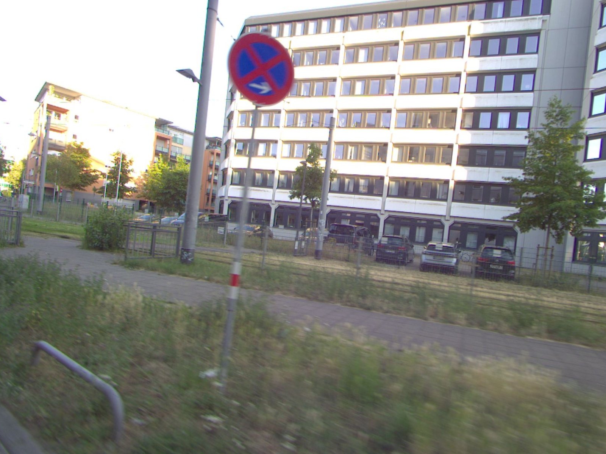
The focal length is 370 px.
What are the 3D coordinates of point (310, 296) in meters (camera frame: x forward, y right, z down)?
(7.51, 0.16, 1.36)

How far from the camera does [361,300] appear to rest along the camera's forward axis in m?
7.52

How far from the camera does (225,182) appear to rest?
45958 millimetres

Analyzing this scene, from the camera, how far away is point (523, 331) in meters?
6.06

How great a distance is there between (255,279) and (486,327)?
506 centimetres

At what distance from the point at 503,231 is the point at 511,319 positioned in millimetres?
27897

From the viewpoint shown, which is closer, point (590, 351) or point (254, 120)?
point (254, 120)

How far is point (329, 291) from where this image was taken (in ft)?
24.2

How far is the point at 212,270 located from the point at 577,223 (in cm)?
1491

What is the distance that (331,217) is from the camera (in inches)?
1497

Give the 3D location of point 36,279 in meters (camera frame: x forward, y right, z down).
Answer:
(5.32, -3.61, 0.69)

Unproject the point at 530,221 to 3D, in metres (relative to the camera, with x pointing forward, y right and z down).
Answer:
(16.77, 10.58, -0.26)

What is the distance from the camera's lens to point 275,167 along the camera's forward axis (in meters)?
40.6

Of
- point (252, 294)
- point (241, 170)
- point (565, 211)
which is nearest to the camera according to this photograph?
point (252, 294)

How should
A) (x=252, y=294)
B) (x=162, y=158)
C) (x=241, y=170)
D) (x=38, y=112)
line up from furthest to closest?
(x=162, y=158), (x=38, y=112), (x=241, y=170), (x=252, y=294)

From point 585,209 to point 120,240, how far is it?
18450 mm

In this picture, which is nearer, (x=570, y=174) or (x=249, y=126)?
(x=249, y=126)

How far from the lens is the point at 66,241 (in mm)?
15147

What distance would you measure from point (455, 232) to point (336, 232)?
1885 centimetres

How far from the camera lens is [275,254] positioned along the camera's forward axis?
19860mm

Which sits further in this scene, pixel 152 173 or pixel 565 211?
pixel 152 173

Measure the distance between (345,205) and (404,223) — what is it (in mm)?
6038

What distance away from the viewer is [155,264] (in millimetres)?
9149
